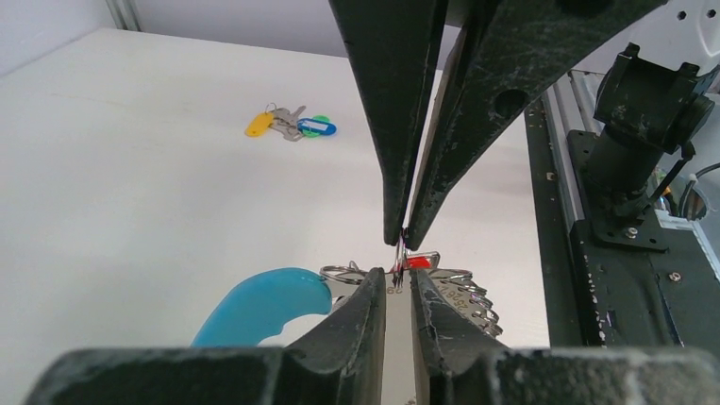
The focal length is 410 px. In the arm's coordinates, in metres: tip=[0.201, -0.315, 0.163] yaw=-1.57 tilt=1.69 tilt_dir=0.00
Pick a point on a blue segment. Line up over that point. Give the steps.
Blue segment: at (281, 295)
Where the gripper would land: (397, 277)
Error right in the image ~ -0.046 m
Error up in the image ~ 0.004 m
Image right, in the arm's axes = (cos(yaw), sin(yaw)) = (cos(-1.57), sin(-1.57)) = (0.001, -1.000)
Image up, in the arm's axes = (-sin(yaw), cos(yaw)) = (1.000, 0.001)
Move = error right * image right + error up * image up = -0.046 * (0.001, -1.000) + 0.004 * (1.000, 0.001) = (0.004, 0.046) m
Goal = tip + move = (0.201, -0.315) + (0.004, 0.046) = (0.205, -0.269) m
Length of the move = sqrt(0.004**2 + 0.046**2) = 0.046 m
Lined up to begin with (within 0.02 m)? 0.046 >= 0.02, so no
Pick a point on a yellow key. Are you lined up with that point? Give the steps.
Yellow key: at (259, 125)
Where the gripper would land: (397, 277)
Error right in the image ~ -0.163 m
Error up in the image ~ 0.351 m
Image right, in the arm's axes = (cos(yaw), sin(yaw)) = (cos(-1.57), sin(-1.57)) = (0.001, -1.000)
Image up, in the arm's axes = (-sin(yaw), cos(yaw)) = (1.000, 0.001)
Move = error right * image right + error up * image up = -0.163 * (0.001, -1.000) + 0.351 * (1.000, 0.001) = (0.351, 0.163) m
Goal = tip + move = (0.201, -0.315) + (0.351, 0.163) = (0.552, -0.152) m
Length of the move = sqrt(0.351**2 + 0.163**2) = 0.387 m
Lined up (within 0.02 m)? 0.387 >= 0.02, so no
